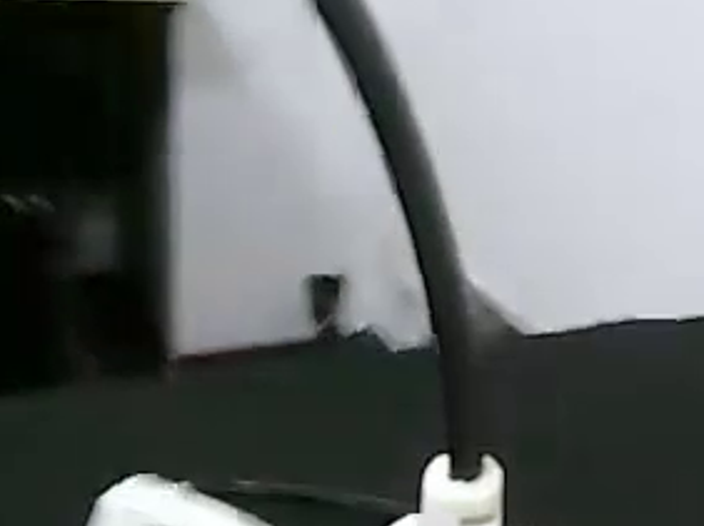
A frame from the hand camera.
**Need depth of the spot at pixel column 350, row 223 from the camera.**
The spot at pixel column 350, row 223 sits about 1.61 m away.

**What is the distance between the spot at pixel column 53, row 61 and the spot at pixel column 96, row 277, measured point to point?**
Approximately 0.30 m.

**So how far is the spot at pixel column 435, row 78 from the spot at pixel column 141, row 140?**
That's roughly 0.43 m.

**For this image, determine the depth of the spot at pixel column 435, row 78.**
I'd estimate 1.36 m.

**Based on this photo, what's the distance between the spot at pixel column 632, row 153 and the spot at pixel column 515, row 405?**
Roughly 0.63 m.

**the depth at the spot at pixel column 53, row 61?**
Roughly 1.51 m from the viewpoint.

